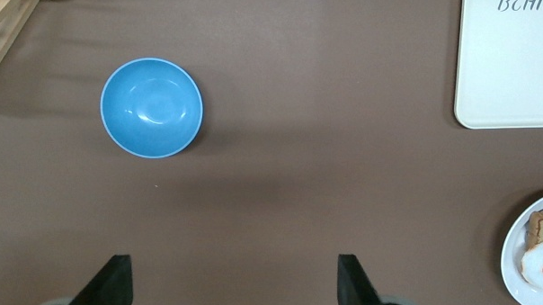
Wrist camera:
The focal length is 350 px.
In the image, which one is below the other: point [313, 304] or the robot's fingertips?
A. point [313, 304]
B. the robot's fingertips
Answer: A. point [313, 304]
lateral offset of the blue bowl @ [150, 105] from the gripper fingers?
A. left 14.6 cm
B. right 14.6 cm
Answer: A. left 14.6 cm
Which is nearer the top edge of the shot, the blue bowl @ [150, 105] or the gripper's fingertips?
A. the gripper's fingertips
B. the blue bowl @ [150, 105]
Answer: B. the blue bowl @ [150, 105]
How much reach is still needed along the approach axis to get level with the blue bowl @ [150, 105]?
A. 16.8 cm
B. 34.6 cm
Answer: B. 34.6 cm
